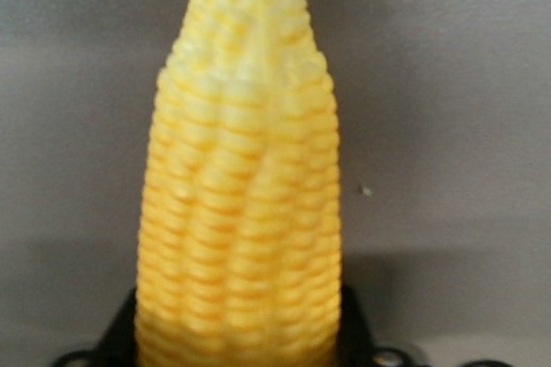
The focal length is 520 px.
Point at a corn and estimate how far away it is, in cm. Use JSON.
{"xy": [237, 319], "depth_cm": 10.7}
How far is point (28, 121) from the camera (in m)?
0.14
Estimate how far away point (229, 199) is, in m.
0.10
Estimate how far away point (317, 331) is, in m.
0.12
